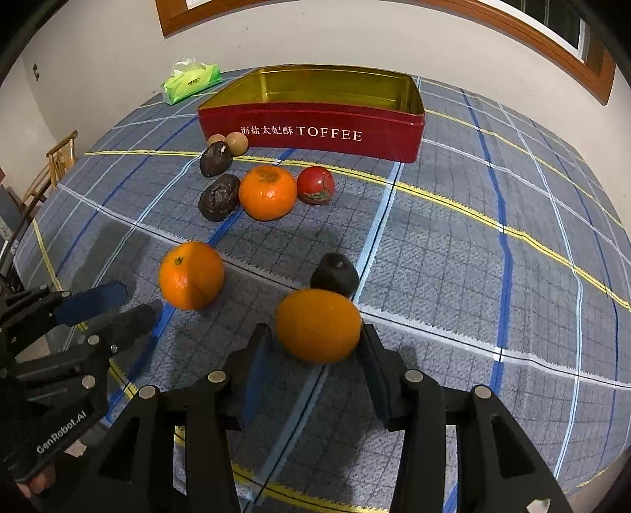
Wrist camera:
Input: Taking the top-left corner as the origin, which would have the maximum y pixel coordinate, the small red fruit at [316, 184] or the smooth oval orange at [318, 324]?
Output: the smooth oval orange
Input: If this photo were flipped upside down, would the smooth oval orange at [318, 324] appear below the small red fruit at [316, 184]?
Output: no
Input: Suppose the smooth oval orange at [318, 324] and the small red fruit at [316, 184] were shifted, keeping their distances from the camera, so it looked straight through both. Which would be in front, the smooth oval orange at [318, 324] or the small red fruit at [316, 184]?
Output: the smooth oval orange
